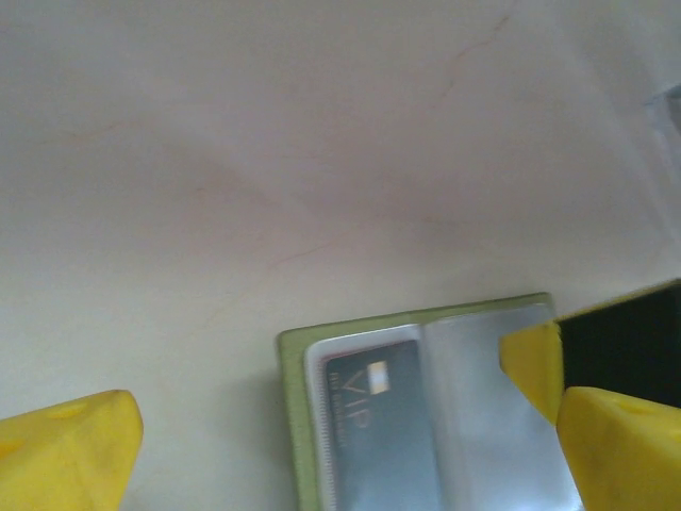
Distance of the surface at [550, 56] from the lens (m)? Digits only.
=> 0.250
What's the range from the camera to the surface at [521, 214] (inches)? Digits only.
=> 8.8
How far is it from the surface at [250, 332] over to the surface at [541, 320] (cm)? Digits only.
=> 14.5
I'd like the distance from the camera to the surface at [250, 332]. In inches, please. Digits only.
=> 6.8
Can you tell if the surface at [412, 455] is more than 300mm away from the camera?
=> nope
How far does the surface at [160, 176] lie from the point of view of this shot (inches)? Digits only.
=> 6.8
